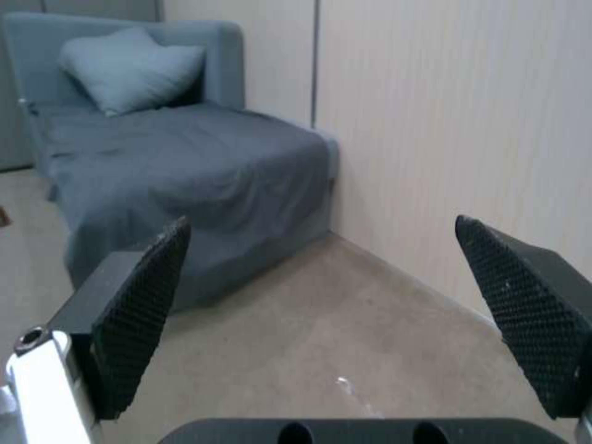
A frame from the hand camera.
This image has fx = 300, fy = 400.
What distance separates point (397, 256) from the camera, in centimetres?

99.6

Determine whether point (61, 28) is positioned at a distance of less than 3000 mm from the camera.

Yes.

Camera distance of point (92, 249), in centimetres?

57.9

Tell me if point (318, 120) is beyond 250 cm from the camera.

No.

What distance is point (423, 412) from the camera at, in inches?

24.6

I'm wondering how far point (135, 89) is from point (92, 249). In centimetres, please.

79.7

